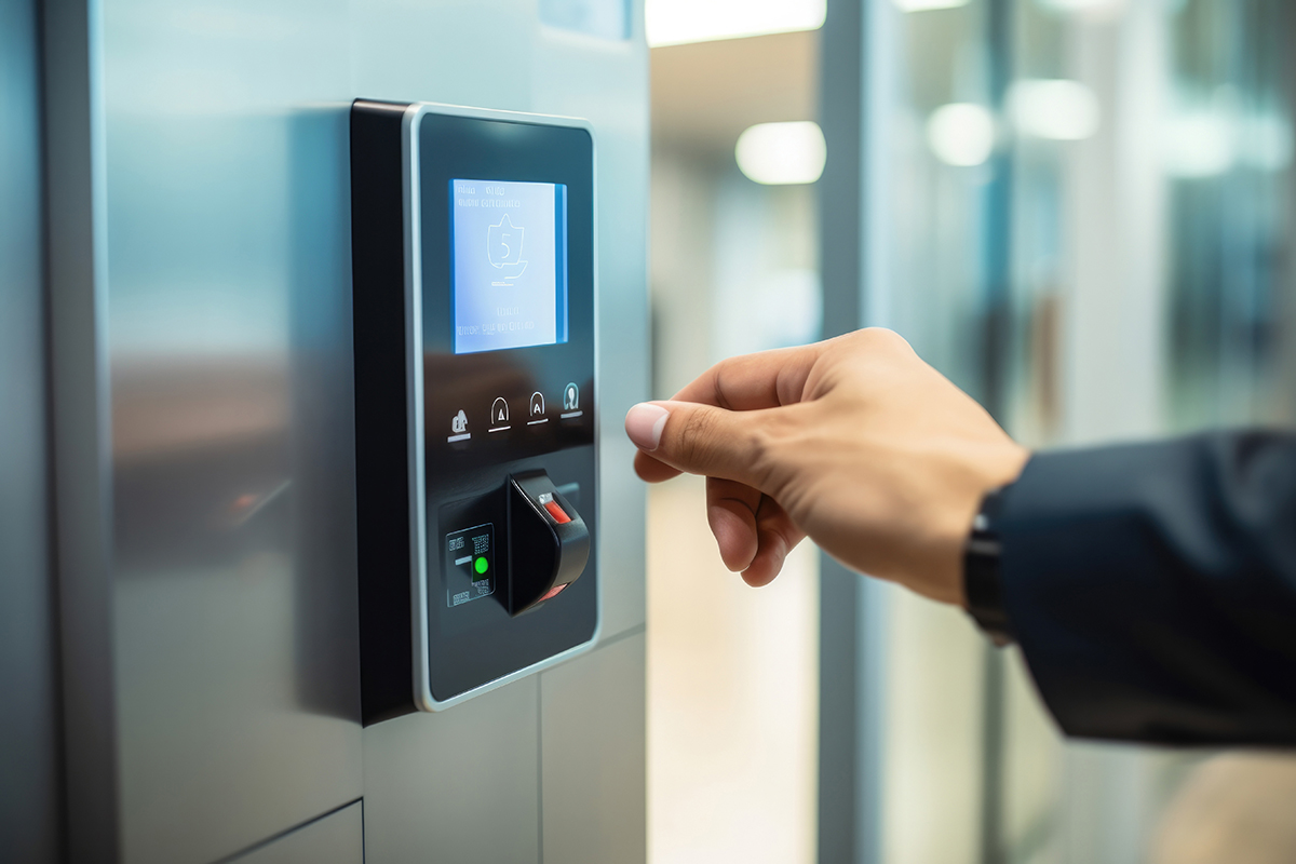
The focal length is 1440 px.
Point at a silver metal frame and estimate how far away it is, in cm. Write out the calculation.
Pixel: (416, 393)
Edges: (458, 703), (468, 108)
Size in the image = √((468 - 458)² + (703 - 108)²) = 595 px
Actual size ≈ 18.2 cm
Depth = focal length · actual size / size in the image = 1440 · 18.2 / 595 = 44.0 cm
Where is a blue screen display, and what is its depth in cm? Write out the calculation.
Pixel: (508, 265)
Edges: (507, 181), (510, 348)
Size in the image = √((510 - 507)² + (348 - 181)²) = 167 px
Actual size ≈ 5.4 cm
Depth = focal length · actual size / size in the image = 1440 · 5.4 / 167 = 46.6 cm
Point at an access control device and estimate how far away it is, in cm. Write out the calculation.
Pixel: (471, 401)
Edges: (471, 110), (471, 696)
Size in the image = 696 - 110 = 586 px
Actual size ≈ 18.8 cm
Depth = focal length · actual size / size in the image = 1440 · 18.8 / 586 = 46.2 cm
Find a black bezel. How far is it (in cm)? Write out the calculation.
Pixel: (501, 376)
Edges: (497, 676), (501, 122)
Size in the image = √((501 - 497)² + (676 - 122)²) = 554 px
Actual size ≈ 18.1 cm
Depth = focal length · actual size / size in the image = 1440 · 18.1 / 554 = 47.0 cm
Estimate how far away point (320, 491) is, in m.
0.438
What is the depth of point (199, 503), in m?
0.405
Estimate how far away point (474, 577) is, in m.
0.470
